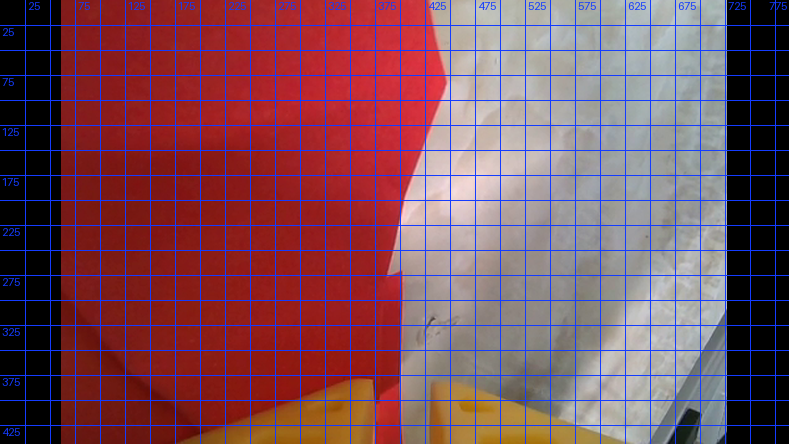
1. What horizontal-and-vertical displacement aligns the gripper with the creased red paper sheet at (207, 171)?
Jog 2.5 cm to the left and 5.1 cm up.
